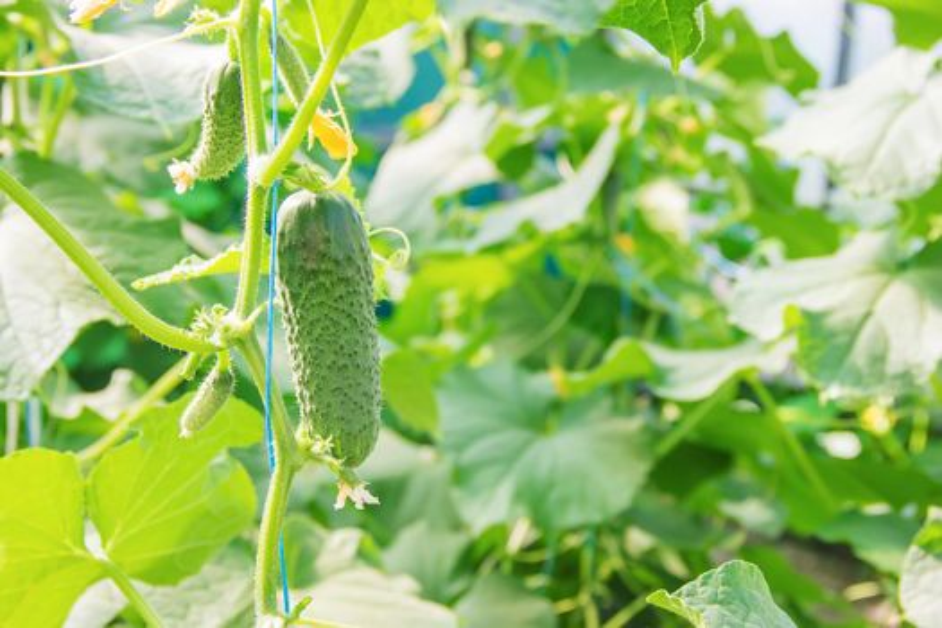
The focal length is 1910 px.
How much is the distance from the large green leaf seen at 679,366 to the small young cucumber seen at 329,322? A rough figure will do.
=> approximately 56 cm
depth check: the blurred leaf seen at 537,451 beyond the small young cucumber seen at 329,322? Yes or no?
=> yes
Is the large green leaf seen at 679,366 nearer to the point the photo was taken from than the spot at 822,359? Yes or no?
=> no
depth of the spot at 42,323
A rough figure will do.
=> approximately 87 cm
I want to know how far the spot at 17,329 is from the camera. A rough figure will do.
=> approximately 87 cm
